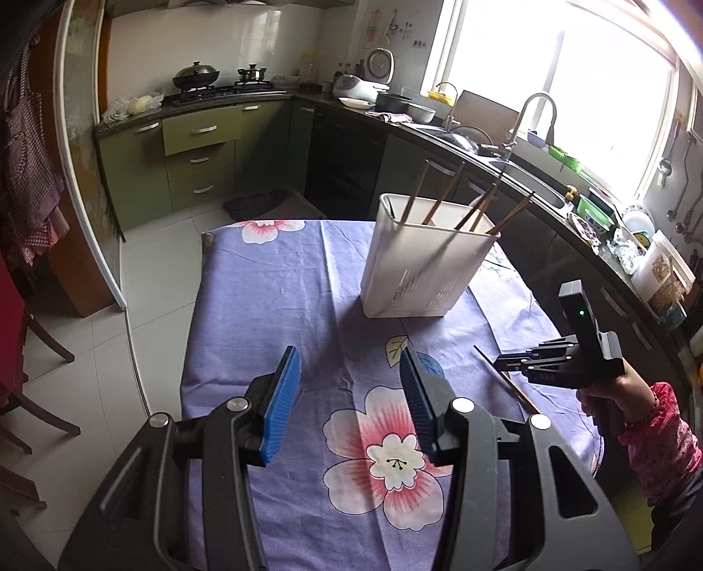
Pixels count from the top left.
Q1. the depth at the white utensil holder at (422, 268) in metres? Reply in plain English.
A1. The distance from the camera to the white utensil holder at (422, 268) is 0.304 m.

Q2. The purple floral tablecloth at (273, 299) — depth in metres? Reply in plain English.
A2. By my estimate, the purple floral tablecloth at (273, 299) is 0.364 m from the camera.

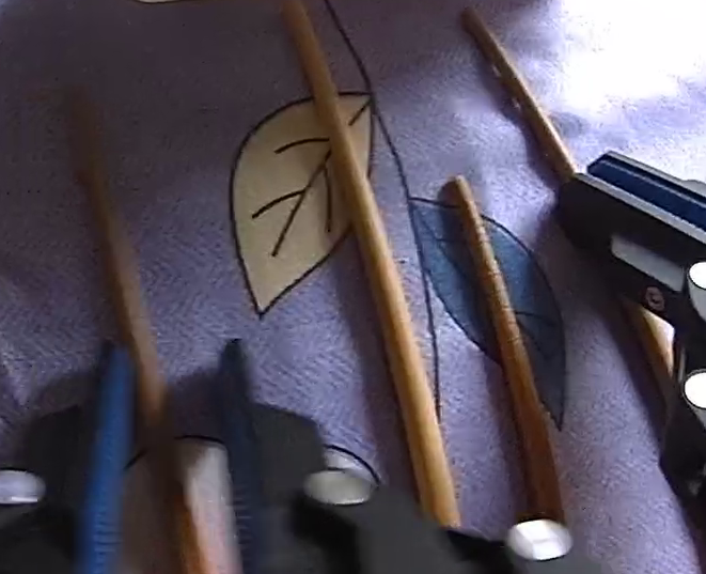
Q3. the depth at the spot at pixel (328, 109) in metres? Reply in plain English.
A3. The distance from the camera to the spot at pixel (328, 109) is 0.143 m.

Q4. The spot at pixel (266, 308) — depth in metres? Reply in plain English.
A4. By my estimate, the spot at pixel (266, 308) is 0.135 m from the camera.

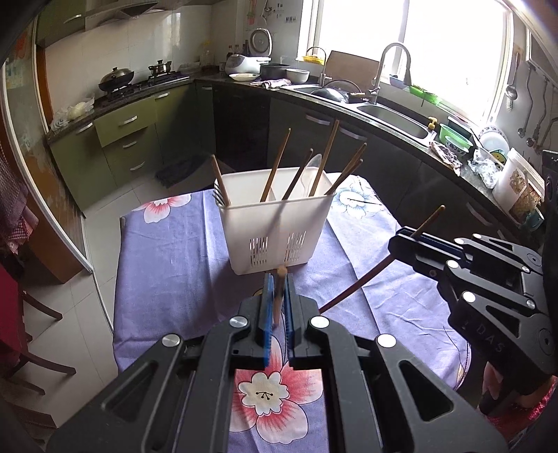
Q5. the depth at the white utensil holder at (276, 233) in metres? Reply in plain English.
A5. The distance from the camera to the white utensil holder at (276, 233) is 0.280 m.

Q6. The sink at (394, 115) — depth in metres? Reply in plain English.
A6. By my estimate, the sink at (394, 115) is 0.945 m from the camera.

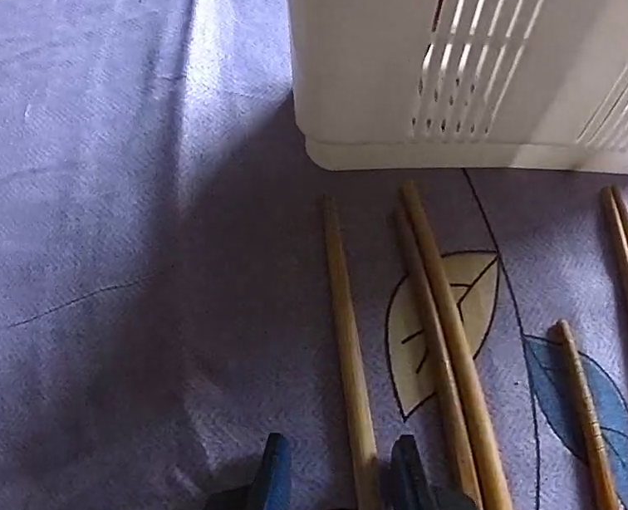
Q7. the depth at the short darker chopstick at (588, 431) in metres? Reply in plain English.
A7. The distance from the camera to the short darker chopstick at (588, 431) is 0.122 m.

Q8. The purple flowered tablecloth at (52, 281) — depth in metres? Reply in plain English.
A8. By my estimate, the purple flowered tablecloth at (52, 281) is 0.147 m from the camera.

